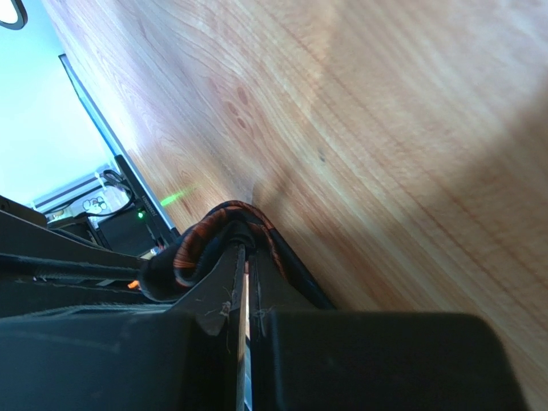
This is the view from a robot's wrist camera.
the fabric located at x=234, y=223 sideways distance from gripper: 0.6cm left
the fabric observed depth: 14.5cm
